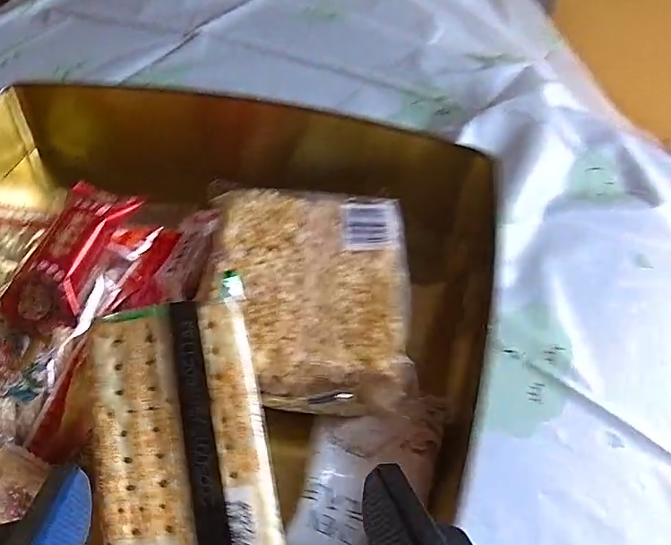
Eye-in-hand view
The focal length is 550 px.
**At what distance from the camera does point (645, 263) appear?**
The camera is 27.8 centimeters from point (645, 263).

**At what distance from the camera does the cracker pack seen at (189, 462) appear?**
The camera is 13.5 centimeters from the cracker pack seen at (189, 462).

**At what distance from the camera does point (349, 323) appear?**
The camera is 18.4 centimeters from point (349, 323).

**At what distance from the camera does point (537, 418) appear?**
The camera is 20.9 centimeters from point (537, 418).

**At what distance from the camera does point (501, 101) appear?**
The camera is 34.5 centimeters from point (501, 101).

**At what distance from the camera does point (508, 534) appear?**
The camera is 17.7 centimeters from point (508, 534).

